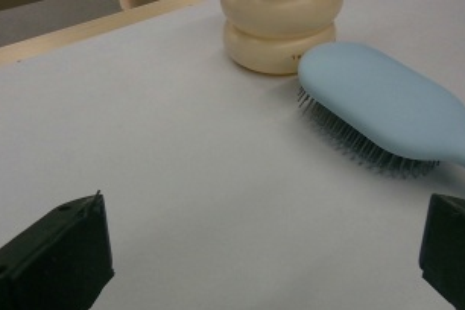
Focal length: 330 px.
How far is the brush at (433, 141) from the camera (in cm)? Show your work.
Actual size ≈ 5.3 cm
Endpoints: (415, 175), (458, 99)
Size in the image = √((458 - 415)² + (175 - 99)²) = 87 px
Distance = focal length × actual size / size in the image = 330 × 5.3 / 87 = 20.1 cm
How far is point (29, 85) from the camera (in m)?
0.295
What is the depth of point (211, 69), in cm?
30.6
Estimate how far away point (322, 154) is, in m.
0.230
